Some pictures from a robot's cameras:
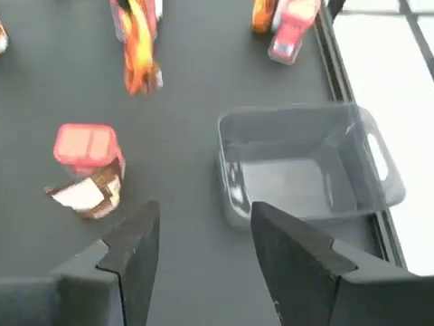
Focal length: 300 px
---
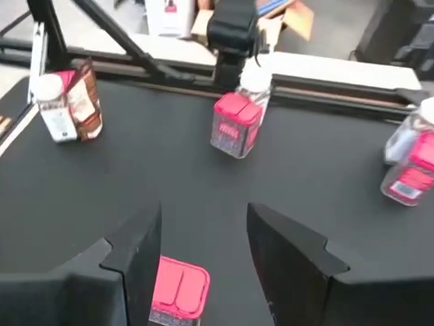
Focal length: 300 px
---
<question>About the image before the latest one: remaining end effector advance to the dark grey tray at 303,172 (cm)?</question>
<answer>29.3 cm.</answer>
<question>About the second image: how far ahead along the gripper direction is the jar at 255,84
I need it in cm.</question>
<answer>35.9 cm.</answer>
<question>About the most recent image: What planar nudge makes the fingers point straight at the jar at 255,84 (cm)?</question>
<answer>10.6 cm to the right, then 1.4 cm up.</answer>
